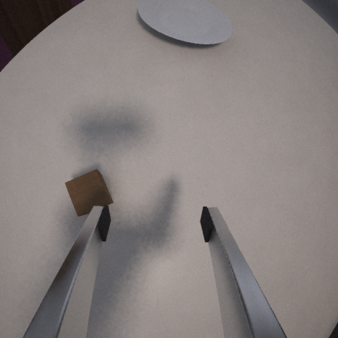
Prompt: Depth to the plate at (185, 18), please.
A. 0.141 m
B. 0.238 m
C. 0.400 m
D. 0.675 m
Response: B.

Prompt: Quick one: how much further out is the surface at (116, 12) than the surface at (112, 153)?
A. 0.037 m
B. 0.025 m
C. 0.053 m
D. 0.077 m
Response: A.

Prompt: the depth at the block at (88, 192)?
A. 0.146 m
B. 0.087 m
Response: A.

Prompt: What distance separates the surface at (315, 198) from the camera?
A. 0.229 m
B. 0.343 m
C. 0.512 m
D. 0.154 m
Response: A.

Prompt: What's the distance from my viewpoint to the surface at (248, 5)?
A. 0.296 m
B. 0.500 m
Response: A.

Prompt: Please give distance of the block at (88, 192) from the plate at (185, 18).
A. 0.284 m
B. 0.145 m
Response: A.

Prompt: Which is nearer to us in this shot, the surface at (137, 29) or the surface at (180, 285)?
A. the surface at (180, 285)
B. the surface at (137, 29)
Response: A.

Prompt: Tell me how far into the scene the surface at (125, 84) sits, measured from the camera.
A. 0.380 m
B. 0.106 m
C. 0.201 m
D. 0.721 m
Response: C.

